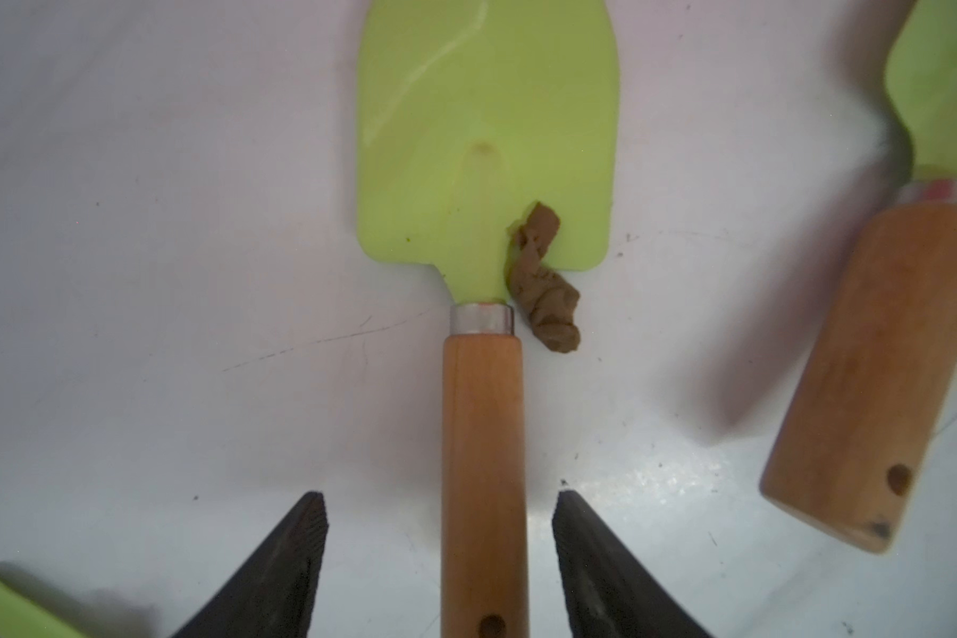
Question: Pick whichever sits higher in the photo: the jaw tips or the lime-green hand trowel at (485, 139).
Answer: the lime-green hand trowel at (485, 139)

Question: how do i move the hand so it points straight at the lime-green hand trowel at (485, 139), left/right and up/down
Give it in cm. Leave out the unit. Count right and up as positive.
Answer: [1.1, 8.3]

